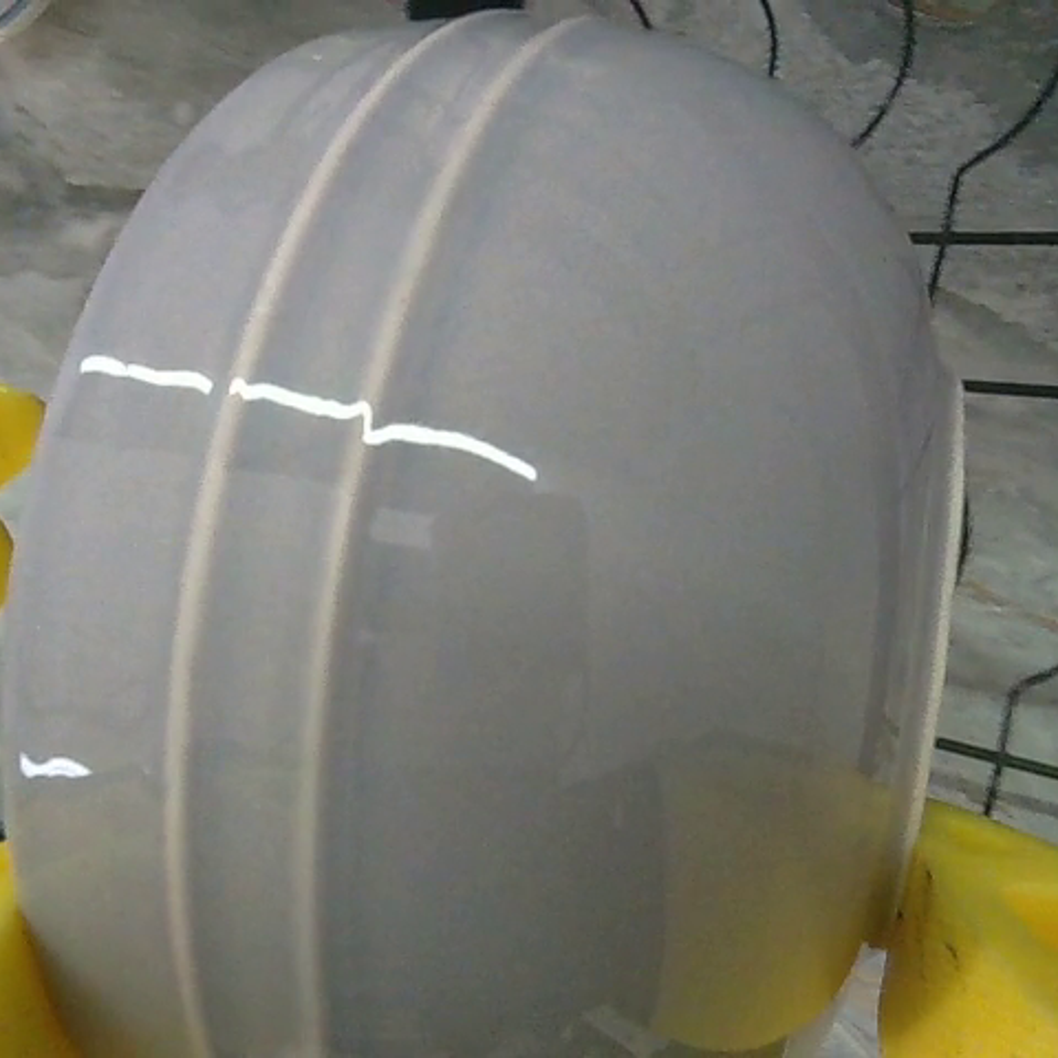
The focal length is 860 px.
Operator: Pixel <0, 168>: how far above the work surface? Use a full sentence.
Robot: Pixel <0, 168> is 0.000 meters above the work surface.
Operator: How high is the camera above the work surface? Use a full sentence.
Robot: The camera is 0.272 meters above the work surface.
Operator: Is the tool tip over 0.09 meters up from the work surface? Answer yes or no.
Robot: Yes
